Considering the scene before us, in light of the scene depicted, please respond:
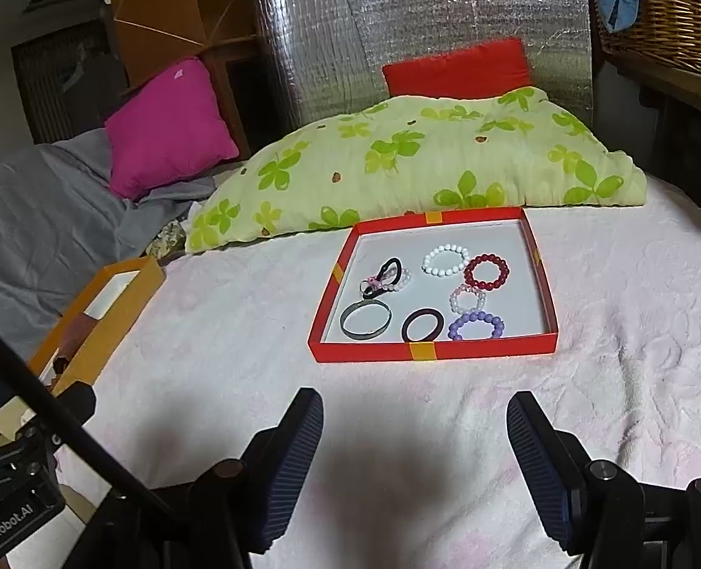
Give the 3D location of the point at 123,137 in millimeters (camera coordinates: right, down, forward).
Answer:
(-699, -437, 919)

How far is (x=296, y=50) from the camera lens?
1.05m

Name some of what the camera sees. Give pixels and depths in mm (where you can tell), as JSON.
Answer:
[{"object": "white bead bracelet", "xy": [445, 260]}, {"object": "black band", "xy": [422, 325]}, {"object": "red tray", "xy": [436, 352], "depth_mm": 371}, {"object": "grey bangle", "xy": [366, 321]}, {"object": "orange box", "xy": [100, 337], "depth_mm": 560}]

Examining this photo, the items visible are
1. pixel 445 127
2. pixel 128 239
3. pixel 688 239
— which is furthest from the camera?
pixel 128 239

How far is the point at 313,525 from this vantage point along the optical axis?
0.28m

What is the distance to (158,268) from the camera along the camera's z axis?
2.360 ft

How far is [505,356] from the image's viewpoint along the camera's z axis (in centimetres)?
35.5

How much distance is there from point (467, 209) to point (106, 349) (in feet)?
2.18

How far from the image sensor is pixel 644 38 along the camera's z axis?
44.8 cm

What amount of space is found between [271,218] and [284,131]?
0.70 metres

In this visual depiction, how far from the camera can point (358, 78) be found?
1.07 metres

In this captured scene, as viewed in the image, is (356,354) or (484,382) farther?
(356,354)

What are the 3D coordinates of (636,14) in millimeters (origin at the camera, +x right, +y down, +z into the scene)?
(509, -534, 414)

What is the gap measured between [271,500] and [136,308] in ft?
2.31

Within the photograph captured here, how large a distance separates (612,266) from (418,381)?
0.31m

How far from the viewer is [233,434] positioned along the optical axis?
377 millimetres

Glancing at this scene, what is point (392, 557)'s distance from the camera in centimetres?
23.9

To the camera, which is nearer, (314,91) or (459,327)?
(459,327)
